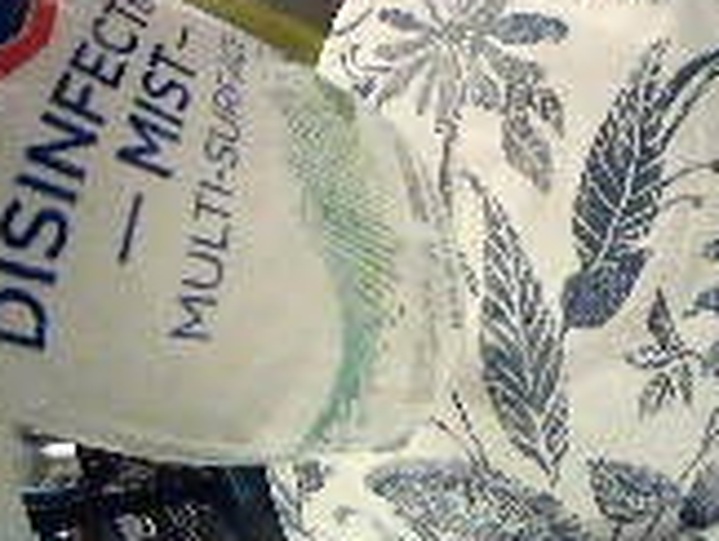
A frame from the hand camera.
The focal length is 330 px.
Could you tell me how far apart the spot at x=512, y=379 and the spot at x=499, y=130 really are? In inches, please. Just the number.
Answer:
4.1
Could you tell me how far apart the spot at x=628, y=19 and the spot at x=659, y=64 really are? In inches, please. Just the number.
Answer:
0.9
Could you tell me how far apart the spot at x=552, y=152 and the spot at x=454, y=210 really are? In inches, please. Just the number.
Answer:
1.9
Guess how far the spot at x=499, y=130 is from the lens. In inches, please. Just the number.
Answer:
4.9
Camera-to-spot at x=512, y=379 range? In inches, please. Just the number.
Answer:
5.2
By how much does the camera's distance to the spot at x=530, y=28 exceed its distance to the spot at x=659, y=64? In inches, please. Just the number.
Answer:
1.1
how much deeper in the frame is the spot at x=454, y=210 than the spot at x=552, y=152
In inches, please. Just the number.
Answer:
1.2
